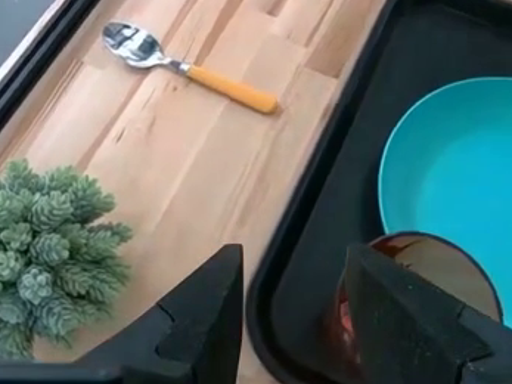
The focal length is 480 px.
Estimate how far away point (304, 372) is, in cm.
38.8
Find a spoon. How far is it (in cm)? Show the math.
Position in the image: (130, 42)
Edges: (104, 31), (264, 113)
Apparent span = sqrt((264 - 104)^2 + (113 - 31)^2) = 180 px
Actual span: about 18.5 cm
Distance from the camera = focal length * actual span / apparent span = 480 * 18.5 / 180 = 49.3 cm
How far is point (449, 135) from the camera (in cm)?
46.3
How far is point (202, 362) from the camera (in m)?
0.06
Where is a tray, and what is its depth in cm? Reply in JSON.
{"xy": [452, 33], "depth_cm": 52.4}
